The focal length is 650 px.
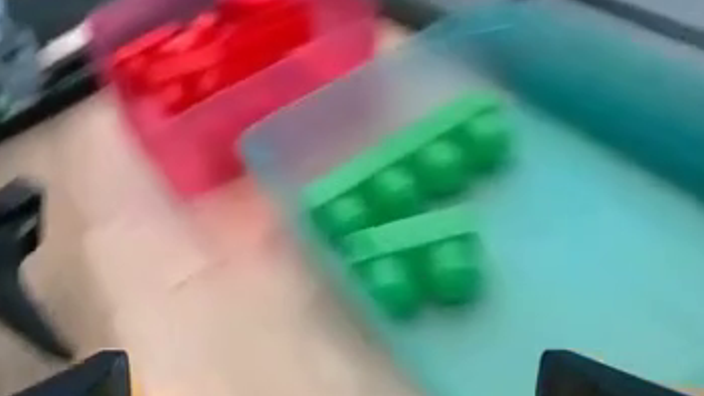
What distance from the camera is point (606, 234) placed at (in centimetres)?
34.1

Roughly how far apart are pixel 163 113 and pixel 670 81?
36.7cm

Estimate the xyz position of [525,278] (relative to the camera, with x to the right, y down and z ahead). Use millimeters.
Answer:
(86, 41, 333)

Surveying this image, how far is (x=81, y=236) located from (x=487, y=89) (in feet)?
0.981

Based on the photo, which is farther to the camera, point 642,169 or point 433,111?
point 433,111

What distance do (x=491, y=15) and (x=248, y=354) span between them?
0.247 metres

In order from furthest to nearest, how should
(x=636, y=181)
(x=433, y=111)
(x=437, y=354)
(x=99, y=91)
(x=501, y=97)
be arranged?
(x=99, y=91), (x=501, y=97), (x=433, y=111), (x=636, y=181), (x=437, y=354)

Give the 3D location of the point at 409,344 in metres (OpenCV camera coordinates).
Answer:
(0.027, 0.072, 0.318)

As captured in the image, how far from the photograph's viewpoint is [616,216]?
348mm

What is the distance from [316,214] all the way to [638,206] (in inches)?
6.55

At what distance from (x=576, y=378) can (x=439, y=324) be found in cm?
23.0

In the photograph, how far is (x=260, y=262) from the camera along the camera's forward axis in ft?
1.280

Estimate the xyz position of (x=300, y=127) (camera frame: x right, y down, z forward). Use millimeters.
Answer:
(-31, -41, 385)

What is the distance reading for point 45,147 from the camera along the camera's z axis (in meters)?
0.569

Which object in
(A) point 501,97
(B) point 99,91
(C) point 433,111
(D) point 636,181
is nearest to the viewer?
(D) point 636,181

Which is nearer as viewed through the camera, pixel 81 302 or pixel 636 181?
pixel 636 181

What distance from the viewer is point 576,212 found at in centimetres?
35.7

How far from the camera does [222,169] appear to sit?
0.449 meters

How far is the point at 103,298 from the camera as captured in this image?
40.0 centimetres

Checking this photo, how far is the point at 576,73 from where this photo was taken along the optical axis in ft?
1.255

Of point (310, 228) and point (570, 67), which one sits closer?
point (310, 228)

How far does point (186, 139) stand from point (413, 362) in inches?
8.52

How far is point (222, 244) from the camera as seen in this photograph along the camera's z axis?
0.412 meters
